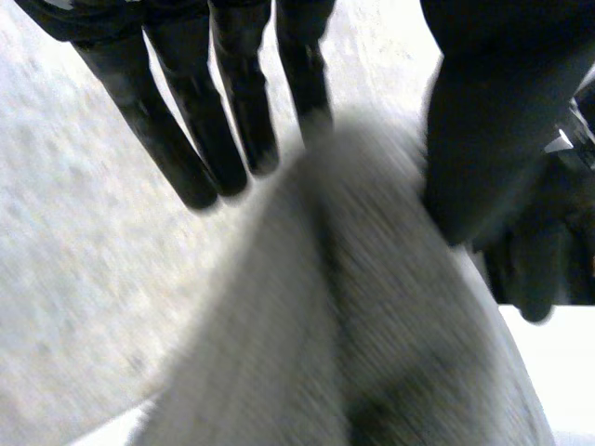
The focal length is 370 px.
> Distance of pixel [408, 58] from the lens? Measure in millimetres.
It's roughly 1005 mm from the lens.
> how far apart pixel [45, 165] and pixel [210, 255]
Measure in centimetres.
About 31.6 cm.
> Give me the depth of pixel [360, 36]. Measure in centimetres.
Close to 93.3 cm.
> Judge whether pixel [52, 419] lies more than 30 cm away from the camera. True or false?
true
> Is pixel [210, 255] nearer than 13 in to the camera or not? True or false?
false
